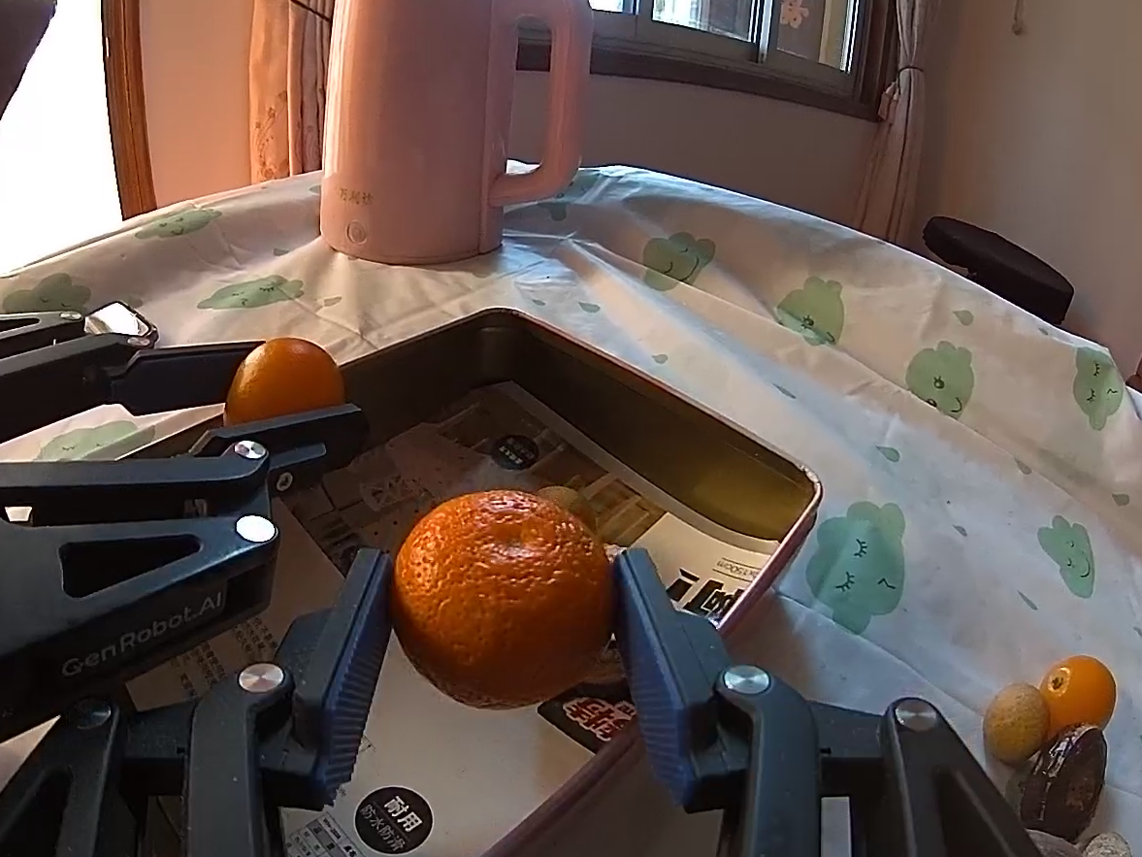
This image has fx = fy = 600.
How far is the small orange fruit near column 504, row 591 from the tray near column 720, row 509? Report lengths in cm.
Approximately 12.7 centimeters.

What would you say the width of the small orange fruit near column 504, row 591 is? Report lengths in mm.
Approximately 42 millimeters.

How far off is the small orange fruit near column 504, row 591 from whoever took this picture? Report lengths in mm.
Approximately 101 millimeters.

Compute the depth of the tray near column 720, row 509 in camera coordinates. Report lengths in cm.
Approximately 20.1 centimeters.

